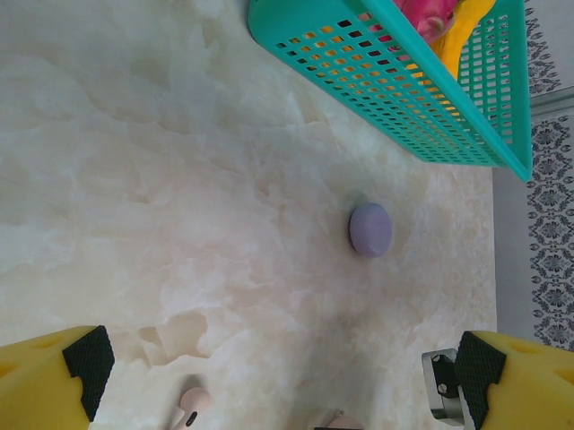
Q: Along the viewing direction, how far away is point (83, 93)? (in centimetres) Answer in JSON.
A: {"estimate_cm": 16.8}
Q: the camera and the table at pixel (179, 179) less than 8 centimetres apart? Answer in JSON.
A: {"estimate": false}
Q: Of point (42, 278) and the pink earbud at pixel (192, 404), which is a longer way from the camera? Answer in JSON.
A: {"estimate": "pink earbud at pixel (192, 404)"}
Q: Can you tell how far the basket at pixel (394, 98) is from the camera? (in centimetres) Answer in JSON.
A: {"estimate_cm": 27.2}
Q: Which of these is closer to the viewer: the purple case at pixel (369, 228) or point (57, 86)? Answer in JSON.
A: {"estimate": "point (57, 86)"}
